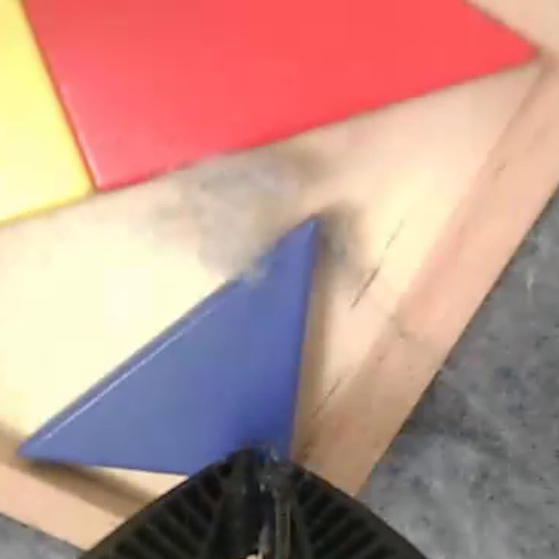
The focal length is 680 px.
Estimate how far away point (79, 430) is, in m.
0.126
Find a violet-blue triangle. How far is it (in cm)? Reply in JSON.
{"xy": [200, 383], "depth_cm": 12.4}
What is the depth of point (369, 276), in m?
0.119
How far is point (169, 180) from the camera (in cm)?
11.1
